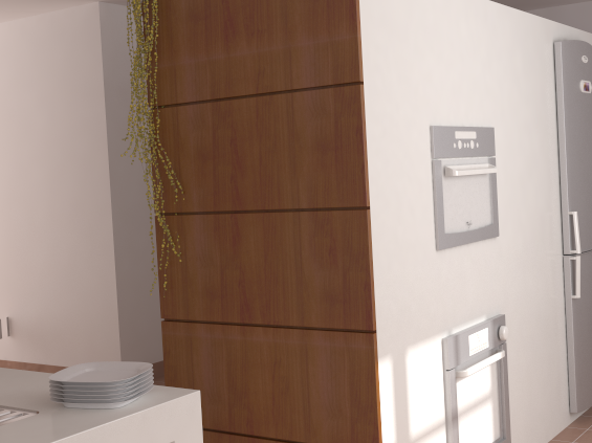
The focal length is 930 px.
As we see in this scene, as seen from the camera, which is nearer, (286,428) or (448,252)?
(286,428)

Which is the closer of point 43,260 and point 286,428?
point 286,428

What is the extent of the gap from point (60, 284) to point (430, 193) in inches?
140

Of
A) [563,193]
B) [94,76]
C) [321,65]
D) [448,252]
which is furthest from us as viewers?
[94,76]

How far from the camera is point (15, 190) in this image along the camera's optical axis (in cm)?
640

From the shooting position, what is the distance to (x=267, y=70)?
3160 mm

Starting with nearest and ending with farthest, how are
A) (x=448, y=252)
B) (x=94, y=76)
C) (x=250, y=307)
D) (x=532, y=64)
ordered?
(x=250, y=307) → (x=448, y=252) → (x=532, y=64) → (x=94, y=76)

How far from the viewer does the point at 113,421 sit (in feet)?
6.70

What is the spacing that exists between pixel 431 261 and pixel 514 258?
34.2 inches

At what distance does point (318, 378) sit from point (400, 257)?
0.50 metres

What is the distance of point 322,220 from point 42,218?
3672 mm

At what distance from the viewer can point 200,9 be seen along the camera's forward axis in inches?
130

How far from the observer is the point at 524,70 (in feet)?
14.1

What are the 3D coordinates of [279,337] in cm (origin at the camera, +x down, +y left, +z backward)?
(40, 6, -321)

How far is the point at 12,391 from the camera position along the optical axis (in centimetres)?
238

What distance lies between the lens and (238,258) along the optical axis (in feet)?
10.8

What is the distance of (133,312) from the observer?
6080 millimetres

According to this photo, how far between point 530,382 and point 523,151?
1041 mm

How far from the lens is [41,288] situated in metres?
6.33

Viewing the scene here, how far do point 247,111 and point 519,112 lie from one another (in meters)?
1.54

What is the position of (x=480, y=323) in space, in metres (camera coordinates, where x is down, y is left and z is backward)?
(0.40, -0.73, -3.77)

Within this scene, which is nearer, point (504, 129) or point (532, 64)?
point (504, 129)

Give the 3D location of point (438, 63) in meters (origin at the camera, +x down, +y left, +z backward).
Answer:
(-0.59, -0.53, -3.49)
